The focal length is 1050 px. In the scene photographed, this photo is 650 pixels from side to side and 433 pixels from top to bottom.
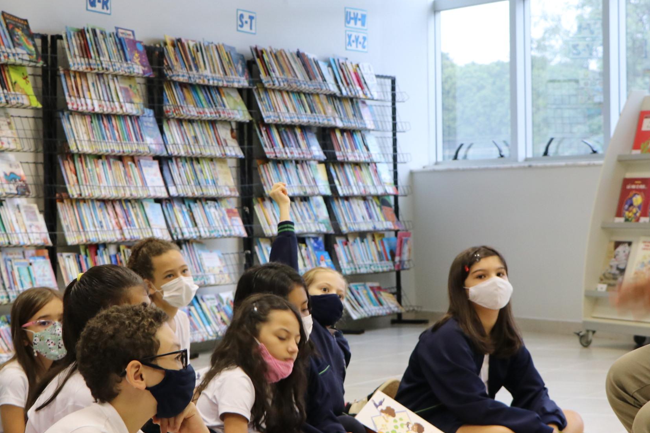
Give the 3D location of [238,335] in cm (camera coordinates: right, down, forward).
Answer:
(-29, 40, 350)

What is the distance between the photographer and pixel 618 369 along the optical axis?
9.20 feet

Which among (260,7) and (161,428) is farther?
(260,7)

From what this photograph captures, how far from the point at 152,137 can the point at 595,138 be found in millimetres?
4121

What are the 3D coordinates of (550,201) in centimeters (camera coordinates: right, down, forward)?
(198, -13, 919)

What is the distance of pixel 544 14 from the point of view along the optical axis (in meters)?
9.79

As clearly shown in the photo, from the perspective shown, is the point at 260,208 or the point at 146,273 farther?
the point at 260,208

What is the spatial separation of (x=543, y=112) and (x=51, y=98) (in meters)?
4.77

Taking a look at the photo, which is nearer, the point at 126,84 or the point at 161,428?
the point at 161,428

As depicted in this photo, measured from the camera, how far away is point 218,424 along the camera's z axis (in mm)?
3455

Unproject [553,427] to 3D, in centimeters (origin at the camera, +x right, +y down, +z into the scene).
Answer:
(98, 90, 446)

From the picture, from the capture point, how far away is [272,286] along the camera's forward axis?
393cm

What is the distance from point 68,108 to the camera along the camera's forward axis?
6923mm

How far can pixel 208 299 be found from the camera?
26.0 feet

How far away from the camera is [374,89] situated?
9.53 metres

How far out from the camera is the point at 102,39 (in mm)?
7176

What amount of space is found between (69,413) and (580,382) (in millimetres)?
4559

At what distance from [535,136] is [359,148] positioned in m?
1.76

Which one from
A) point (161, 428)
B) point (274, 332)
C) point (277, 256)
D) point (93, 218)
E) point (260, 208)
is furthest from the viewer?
point (260, 208)

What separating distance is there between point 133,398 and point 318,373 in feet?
5.43

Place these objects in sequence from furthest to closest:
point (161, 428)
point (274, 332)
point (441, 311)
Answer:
1. point (441, 311)
2. point (274, 332)
3. point (161, 428)

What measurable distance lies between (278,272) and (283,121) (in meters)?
4.57

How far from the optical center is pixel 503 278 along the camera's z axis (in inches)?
174
